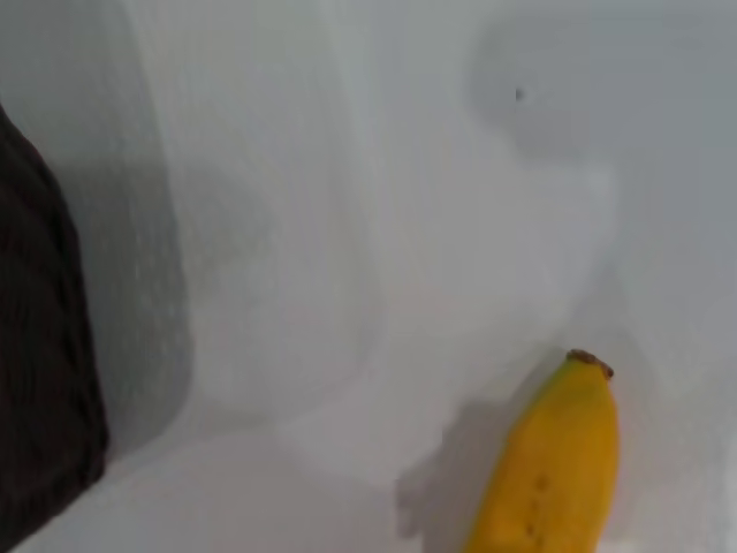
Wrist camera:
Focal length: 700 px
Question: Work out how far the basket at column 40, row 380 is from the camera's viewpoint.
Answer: 8.7 inches

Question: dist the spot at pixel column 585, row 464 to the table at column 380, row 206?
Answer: 4.7 inches

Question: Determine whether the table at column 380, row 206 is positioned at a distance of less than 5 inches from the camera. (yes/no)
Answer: No

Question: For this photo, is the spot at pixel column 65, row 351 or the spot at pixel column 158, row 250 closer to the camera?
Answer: The spot at pixel column 65, row 351

